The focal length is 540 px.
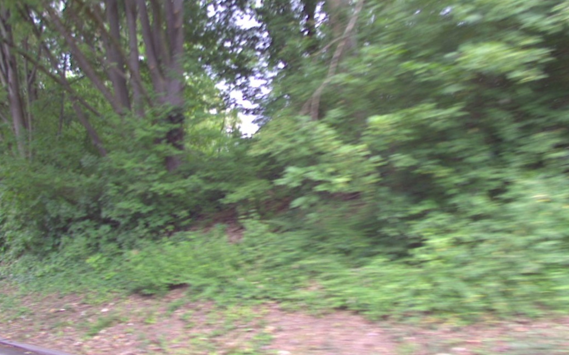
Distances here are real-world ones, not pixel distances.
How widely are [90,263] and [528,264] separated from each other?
6.73m

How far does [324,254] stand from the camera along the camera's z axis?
662 cm

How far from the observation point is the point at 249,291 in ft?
21.4

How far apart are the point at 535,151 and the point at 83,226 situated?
748 cm

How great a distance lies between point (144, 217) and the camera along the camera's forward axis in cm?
925

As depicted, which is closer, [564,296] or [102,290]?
[564,296]

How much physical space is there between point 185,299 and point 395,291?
9.28 ft

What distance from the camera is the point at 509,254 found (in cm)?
528

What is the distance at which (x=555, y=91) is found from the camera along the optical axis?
21.3 ft

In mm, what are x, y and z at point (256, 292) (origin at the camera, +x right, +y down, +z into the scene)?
(-339, 1346, 6463)

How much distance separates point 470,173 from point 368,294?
5.39 feet

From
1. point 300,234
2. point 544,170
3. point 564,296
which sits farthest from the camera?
point 300,234

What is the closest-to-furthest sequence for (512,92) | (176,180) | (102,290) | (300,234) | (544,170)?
(544,170) < (512,92) < (300,234) < (102,290) < (176,180)

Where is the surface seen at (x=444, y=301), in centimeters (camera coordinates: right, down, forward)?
(148, 114, 522)

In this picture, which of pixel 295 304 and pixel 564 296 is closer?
pixel 564 296

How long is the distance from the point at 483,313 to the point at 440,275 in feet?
1.77

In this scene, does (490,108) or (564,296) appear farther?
(490,108)

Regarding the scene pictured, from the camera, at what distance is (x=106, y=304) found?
759 centimetres

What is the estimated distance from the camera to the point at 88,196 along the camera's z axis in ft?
34.2

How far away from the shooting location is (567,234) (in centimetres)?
496

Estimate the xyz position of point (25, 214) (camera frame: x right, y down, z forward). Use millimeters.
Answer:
(-5227, 715, 10508)

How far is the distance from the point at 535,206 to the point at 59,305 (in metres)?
6.66

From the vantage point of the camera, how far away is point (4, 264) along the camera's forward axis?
39.0 ft
